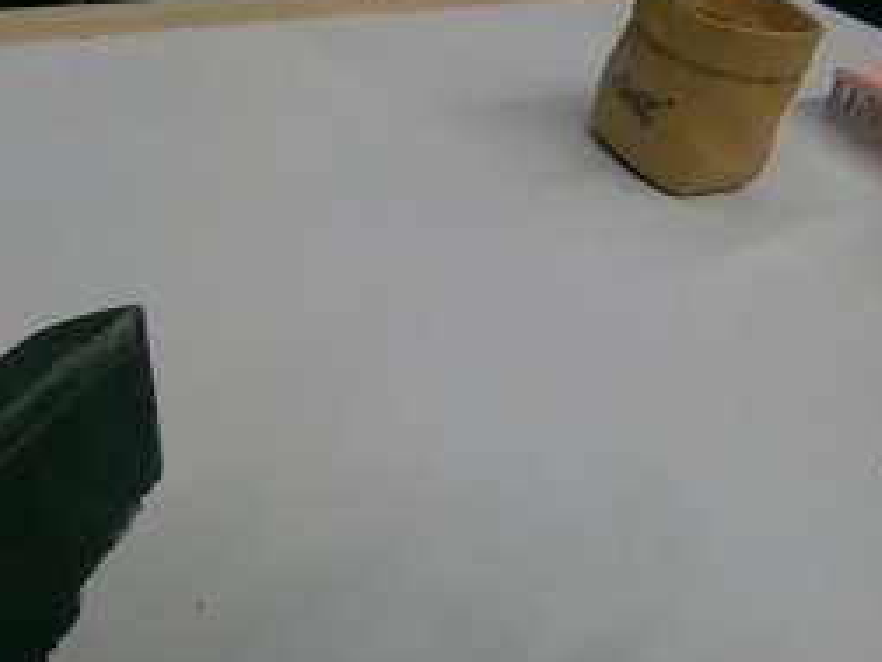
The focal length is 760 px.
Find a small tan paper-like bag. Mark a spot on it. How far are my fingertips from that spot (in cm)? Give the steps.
Where the fingertips would meet: pixel (523, 334), depth ≈ 11.4 cm
Small tan paper-like bag: pixel (705, 82), depth ≈ 30.6 cm
Forward = object depth − fingertip depth = 30.6 − 11.4 = 19.2 cm
Right of the fingertips ≈ 9.0 cm
Down from the fingertips ≈ -8.9 cm
Distance = √(forward² + right² + down²) = √(19.2² + 9.0² + (-8.9)²) = 23.0 cm
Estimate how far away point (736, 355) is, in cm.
26.1
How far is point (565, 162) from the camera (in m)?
0.347
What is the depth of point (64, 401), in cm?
7.0
